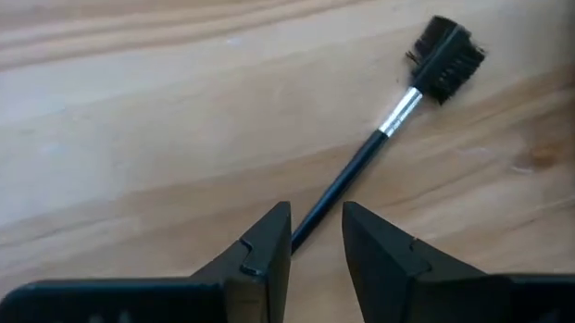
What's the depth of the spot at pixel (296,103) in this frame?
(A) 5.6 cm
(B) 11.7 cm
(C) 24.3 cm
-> B
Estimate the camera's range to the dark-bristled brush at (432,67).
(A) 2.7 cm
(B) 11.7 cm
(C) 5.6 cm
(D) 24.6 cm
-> B
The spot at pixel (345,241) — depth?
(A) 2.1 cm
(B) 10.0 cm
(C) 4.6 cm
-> B
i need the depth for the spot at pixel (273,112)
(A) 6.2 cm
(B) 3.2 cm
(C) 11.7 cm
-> C
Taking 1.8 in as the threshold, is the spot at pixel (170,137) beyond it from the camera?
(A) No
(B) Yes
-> B
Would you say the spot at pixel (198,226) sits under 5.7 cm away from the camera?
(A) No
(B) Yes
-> A
